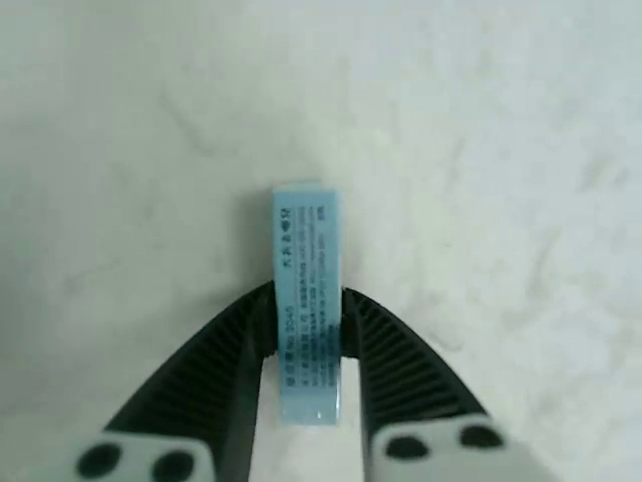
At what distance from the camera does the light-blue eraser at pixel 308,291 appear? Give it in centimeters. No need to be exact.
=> The light-blue eraser at pixel 308,291 appears at a camera distance of 12 cm.
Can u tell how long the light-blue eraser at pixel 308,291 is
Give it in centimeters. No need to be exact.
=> End to end, the light-blue eraser at pixel 308,291 spans about 7 cm.
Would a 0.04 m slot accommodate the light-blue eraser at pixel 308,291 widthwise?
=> yes
